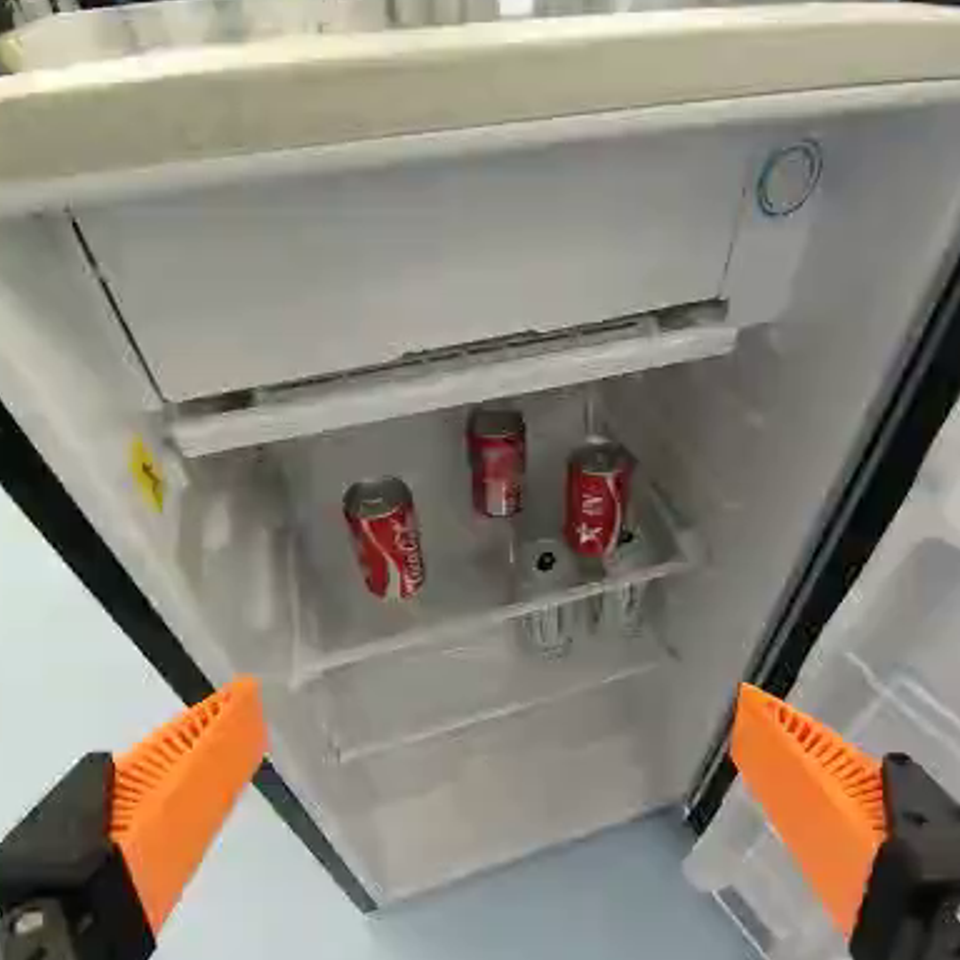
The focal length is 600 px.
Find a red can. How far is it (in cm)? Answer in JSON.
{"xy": [378, 506], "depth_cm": 48.9}
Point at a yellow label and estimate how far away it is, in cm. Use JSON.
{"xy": [151, 481], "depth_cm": 29.6}
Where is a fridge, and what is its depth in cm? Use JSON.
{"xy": [908, 286], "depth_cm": 31.0}
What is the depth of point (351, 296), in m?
0.300
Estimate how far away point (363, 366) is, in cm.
33.0
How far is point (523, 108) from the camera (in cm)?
19.4
